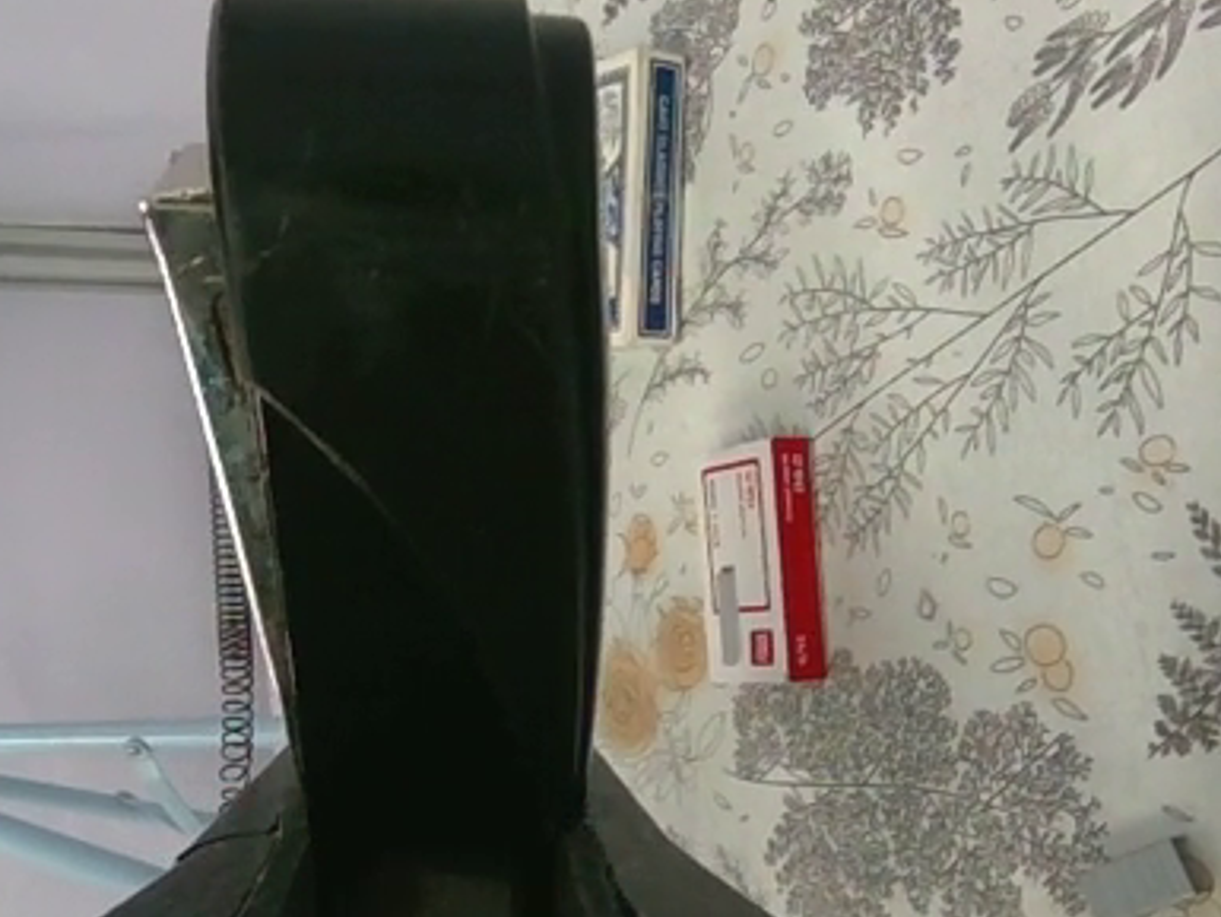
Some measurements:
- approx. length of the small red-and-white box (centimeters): 7
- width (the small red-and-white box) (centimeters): 3
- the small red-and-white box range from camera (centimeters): 38
